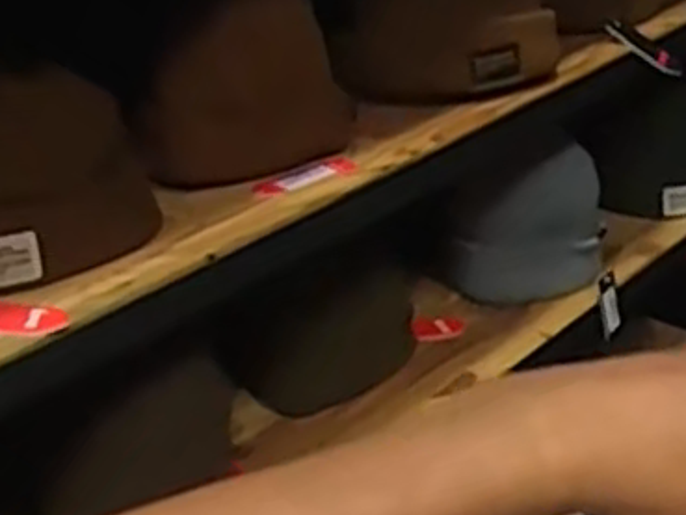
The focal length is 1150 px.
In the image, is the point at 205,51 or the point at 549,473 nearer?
the point at 549,473

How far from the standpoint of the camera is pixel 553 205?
1016 millimetres

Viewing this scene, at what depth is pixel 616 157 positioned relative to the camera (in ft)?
3.506

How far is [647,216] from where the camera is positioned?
112.3 cm

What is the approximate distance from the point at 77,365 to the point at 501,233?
1.626ft

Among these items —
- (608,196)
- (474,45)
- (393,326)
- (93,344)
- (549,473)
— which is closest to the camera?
(549,473)

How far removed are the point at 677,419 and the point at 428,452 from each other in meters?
0.077

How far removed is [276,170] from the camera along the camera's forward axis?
759mm

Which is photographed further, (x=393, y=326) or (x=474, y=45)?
(x=393, y=326)

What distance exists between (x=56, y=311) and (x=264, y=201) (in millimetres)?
162

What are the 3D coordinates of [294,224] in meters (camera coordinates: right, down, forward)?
(-0.030, -0.021, 0.710)

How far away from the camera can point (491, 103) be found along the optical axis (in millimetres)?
835

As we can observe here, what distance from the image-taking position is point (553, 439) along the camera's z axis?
1.166 ft

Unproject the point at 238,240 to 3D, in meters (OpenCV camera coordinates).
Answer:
(-0.062, -0.010, 0.679)

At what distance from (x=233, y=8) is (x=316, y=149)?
11.9 centimetres

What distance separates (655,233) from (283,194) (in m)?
0.520

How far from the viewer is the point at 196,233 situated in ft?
2.222

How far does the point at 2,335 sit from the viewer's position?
1.916ft

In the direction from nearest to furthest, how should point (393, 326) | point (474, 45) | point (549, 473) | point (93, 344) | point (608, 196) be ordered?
1. point (549, 473)
2. point (93, 344)
3. point (474, 45)
4. point (393, 326)
5. point (608, 196)

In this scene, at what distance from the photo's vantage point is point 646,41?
0.960 meters

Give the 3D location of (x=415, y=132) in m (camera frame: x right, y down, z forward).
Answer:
(0.050, -0.086, 0.787)

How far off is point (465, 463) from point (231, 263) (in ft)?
1.126

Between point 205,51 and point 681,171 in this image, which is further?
point 681,171
